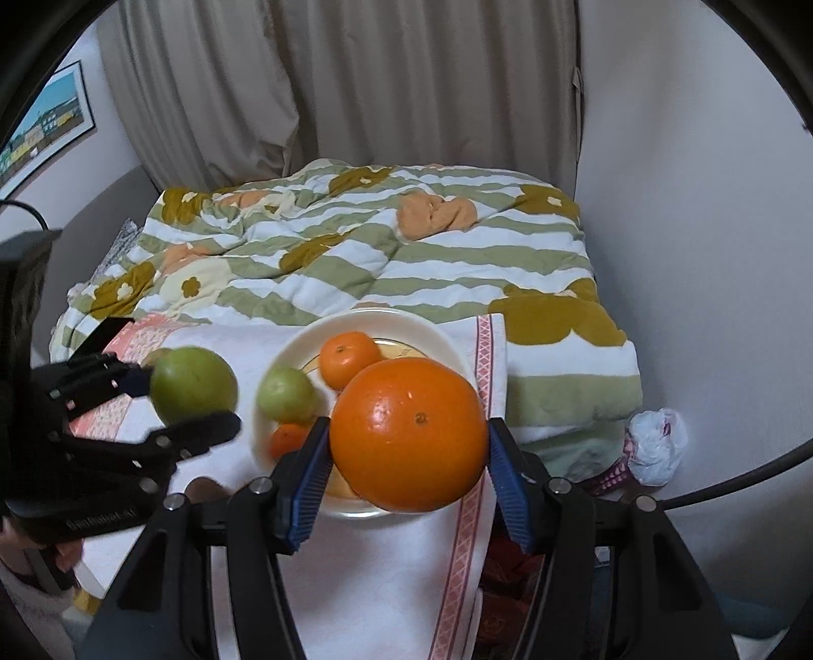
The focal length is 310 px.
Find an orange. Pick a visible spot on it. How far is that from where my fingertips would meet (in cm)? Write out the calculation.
Where the fingertips would meet: pixel (409, 432), depth: about 12.9 cm
Orange: pixel (407, 422), depth: about 9.5 cm
Forward = object depth - fingertip depth = 9.5 - 12.9 = -3.4 cm
Right of the fingertips: about -0.1 cm
Down from the fingertips: about -1.3 cm
Distance = sqrt(forward^2 + right^2 + down^2) = sqrt((-3.4)^2 + (-0.1)^2 + (-1.3)^2) = 3.6 cm
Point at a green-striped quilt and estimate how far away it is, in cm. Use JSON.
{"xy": [300, 248], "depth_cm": 75.8}
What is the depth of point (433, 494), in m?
0.092
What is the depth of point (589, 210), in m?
0.903
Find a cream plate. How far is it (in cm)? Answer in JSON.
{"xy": [402, 333], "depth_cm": 31.2}
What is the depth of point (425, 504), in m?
0.094
